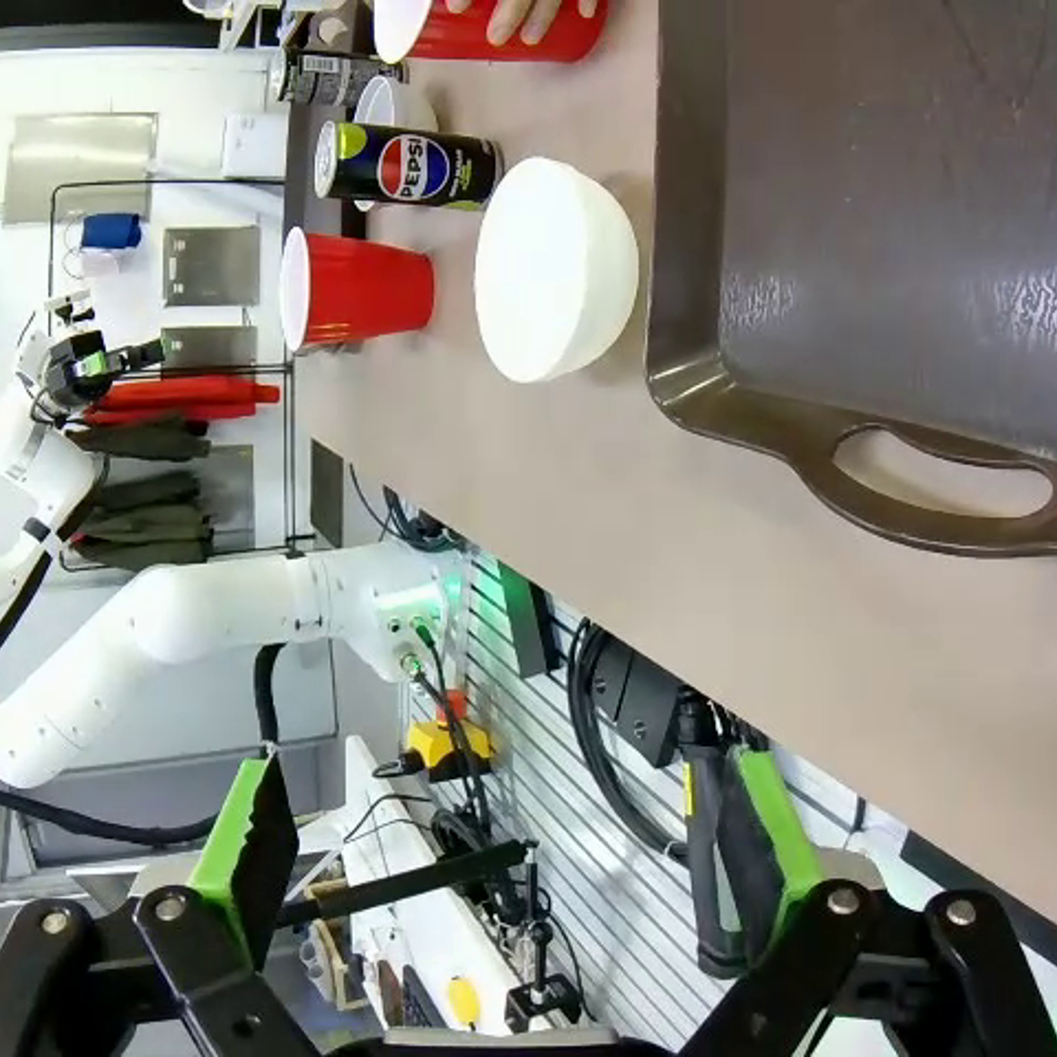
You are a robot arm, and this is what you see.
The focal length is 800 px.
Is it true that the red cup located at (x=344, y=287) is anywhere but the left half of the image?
No
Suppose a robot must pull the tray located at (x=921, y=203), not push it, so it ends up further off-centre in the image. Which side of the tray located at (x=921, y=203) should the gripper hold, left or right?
Right
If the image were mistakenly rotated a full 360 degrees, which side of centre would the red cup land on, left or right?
Left
